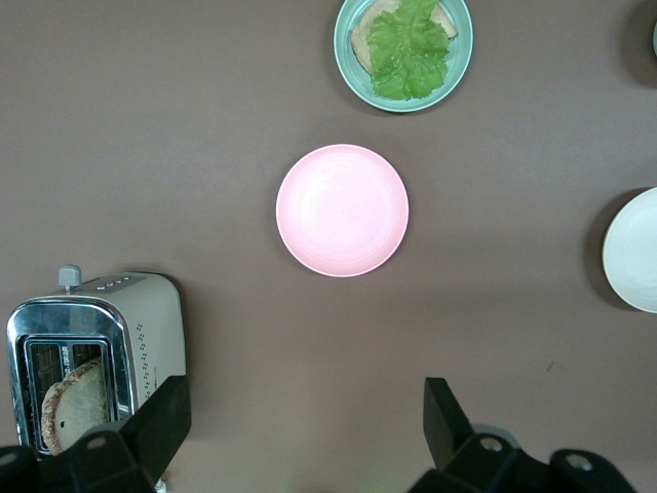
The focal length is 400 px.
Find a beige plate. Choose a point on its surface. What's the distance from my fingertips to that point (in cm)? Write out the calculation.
Where the fingertips would meet: pixel (306, 401), depth ≈ 16.4 cm
Beige plate: pixel (635, 249), depth ≈ 59.9 cm
Ahead = object depth − fingertip depth = 59.9 − 16.4 = 43.5 cm
Right of the fingertips ≈ 47.3 cm
Down from the fingertips ≈ -6.5 cm
Straight-line distance = √(ahead² + right² + down²) = √(43.5² + 47.3² + (-6.5)²) = 64.6 cm
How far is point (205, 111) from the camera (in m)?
0.603
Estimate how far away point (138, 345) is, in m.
0.496
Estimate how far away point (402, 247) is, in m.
0.627
